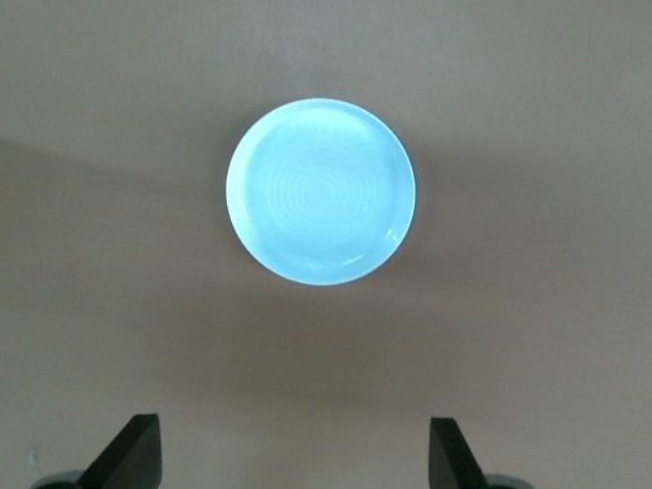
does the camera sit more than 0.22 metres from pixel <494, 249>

yes

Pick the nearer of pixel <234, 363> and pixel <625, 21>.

pixel <625, 21>

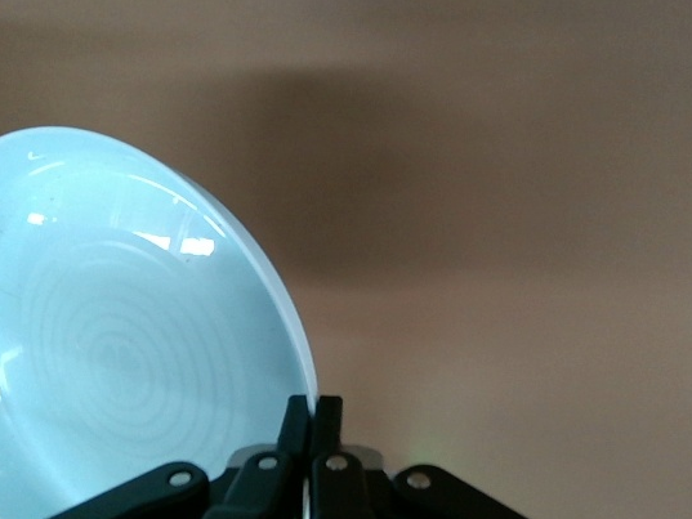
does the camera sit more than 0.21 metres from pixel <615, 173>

yes

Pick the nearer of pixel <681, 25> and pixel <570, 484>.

pixel <681, 25>

